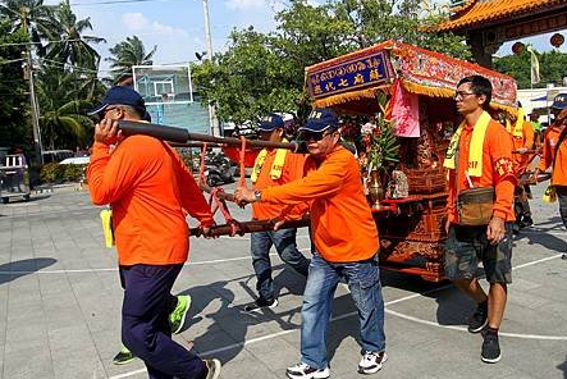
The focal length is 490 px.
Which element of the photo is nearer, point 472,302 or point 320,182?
point 320,182

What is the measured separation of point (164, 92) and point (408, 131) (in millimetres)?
24837

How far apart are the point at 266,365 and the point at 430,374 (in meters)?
1.15

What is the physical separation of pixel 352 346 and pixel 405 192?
1.83 m

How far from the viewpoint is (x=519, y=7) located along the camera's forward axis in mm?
14983

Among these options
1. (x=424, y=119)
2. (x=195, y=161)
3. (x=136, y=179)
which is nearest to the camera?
(x=136, y=179)

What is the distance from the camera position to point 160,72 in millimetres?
27972

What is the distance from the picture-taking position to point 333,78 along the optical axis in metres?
5.60

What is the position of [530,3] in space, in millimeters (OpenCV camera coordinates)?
(7594, -5723, 14625)

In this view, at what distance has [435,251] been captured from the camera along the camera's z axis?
4.74m

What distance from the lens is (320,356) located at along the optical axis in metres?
3.28

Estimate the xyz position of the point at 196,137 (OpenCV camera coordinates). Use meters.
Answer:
(-0.53, -0.32, 3.00)

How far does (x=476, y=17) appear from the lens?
1637 centimetres

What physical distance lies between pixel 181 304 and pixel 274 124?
1852 millimetres

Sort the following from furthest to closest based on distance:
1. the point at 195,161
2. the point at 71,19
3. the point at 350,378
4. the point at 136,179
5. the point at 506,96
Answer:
the point at 71,19 > the point at 195,161 > the point at 506,96 > the point at 350,378 > the point at 136,179

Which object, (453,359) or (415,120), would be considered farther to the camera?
(415,120)

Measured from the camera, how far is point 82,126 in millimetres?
35548

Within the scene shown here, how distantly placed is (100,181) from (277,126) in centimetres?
220

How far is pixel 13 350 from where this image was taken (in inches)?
170

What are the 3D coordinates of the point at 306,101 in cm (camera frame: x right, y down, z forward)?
(87, -330, 1832)

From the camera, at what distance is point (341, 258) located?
3241 mm

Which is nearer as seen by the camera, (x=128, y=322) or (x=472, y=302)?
(x=128, y=322)

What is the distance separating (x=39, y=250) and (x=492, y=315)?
310 inches
